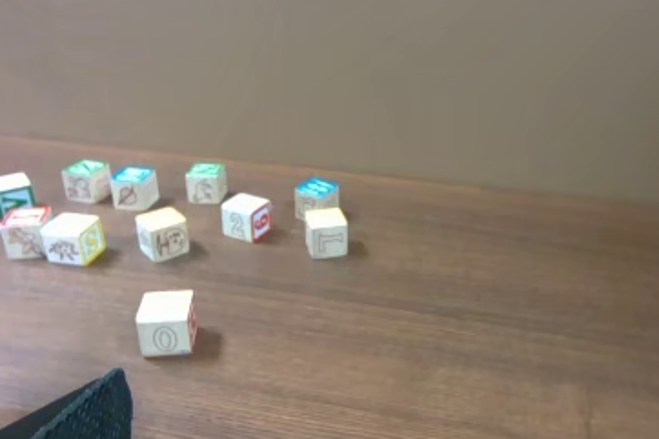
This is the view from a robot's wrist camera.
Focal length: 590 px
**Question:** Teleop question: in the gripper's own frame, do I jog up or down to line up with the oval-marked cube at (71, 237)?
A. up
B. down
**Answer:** B

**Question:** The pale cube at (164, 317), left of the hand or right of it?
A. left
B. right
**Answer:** A

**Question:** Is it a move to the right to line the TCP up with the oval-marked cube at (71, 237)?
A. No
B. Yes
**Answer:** A

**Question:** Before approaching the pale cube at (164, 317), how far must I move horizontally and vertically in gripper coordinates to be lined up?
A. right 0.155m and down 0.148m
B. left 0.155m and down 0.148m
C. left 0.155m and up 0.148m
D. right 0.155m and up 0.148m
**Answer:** B

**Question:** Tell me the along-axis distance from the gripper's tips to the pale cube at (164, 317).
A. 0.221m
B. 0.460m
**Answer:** A

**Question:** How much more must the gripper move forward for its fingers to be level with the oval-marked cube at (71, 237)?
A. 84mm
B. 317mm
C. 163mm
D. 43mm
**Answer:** B

